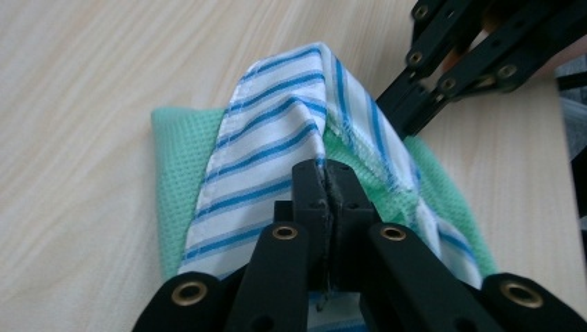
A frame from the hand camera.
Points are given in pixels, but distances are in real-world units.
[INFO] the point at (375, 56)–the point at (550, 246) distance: 155 millimetres
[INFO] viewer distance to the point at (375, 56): 213 millimetres
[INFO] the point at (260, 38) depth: 208 millimetres
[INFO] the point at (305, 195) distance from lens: 84 millimetres
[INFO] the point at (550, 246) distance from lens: 161 millimetres
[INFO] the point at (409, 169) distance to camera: 105 millimetres
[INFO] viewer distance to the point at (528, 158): 187 millimetres
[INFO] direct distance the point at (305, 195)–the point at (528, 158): 179 millimetres
